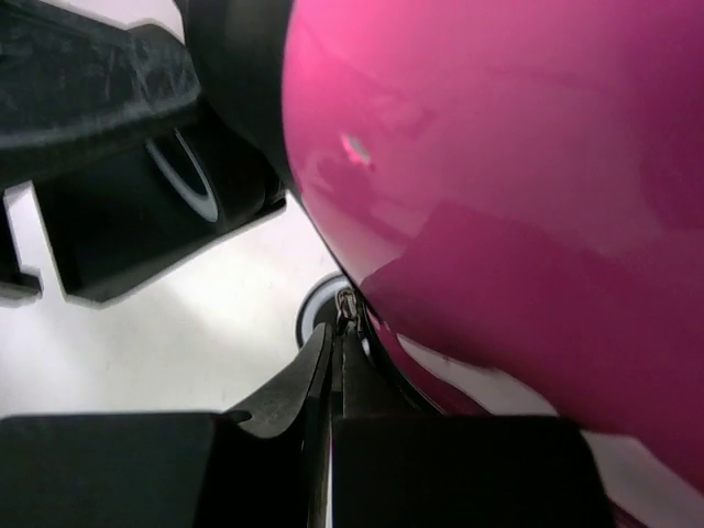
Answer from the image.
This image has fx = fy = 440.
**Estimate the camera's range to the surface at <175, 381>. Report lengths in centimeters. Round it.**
29 cm.

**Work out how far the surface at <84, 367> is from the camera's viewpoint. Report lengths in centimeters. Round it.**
I'd say 33 cm.

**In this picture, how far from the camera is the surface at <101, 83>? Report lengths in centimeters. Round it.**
It's roughly 8 cm from the lens.

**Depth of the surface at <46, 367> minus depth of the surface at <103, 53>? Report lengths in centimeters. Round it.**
Roughly 26 cm farther from the camera.

